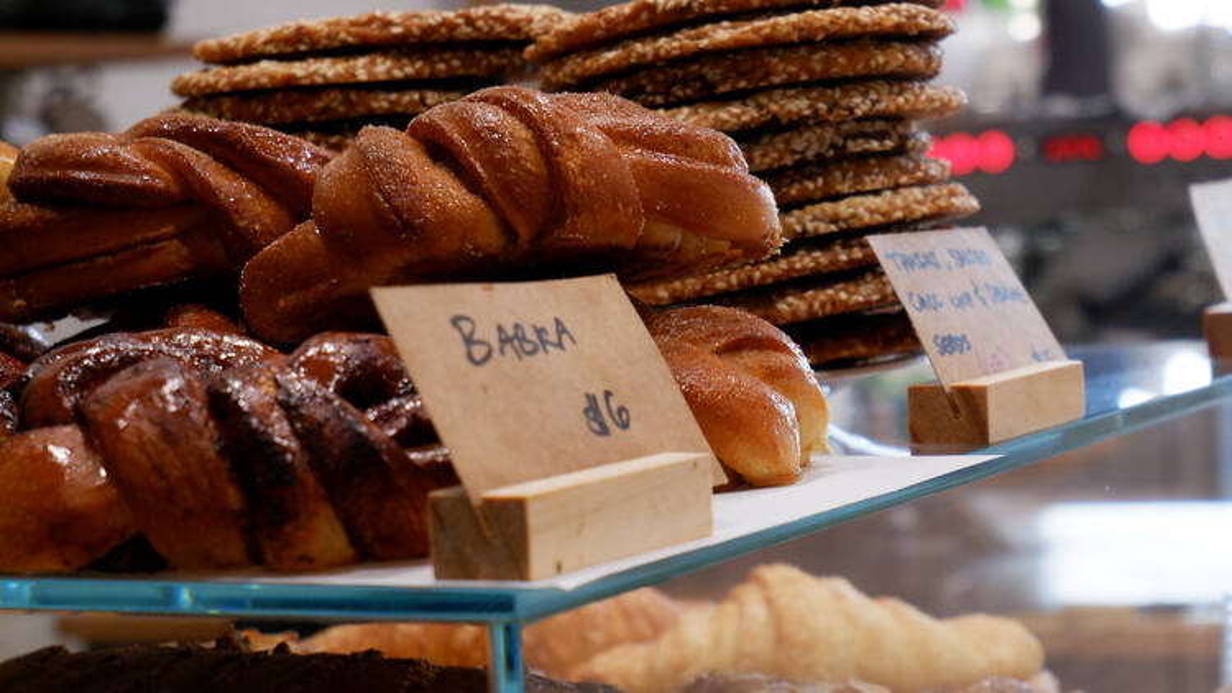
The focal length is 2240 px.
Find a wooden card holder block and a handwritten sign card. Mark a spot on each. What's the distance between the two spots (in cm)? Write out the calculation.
Wooden card holder block: pixel (572, 519), depth ≈ 53.3 cm
Handwritten sign card: pixel (537, 378), depth ≈ 56.2 cm
Difference in the image plane ≈ 3.4 cm
Depth difference = 56.2 - 53.3 = 2.9 cm
Distance = √(difference in the image plane² + depth difference²) = √(3.4² + 2.9²) = 4.5 cm
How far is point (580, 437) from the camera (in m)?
0.565
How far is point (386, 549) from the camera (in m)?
0.556
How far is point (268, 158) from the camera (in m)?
0.664
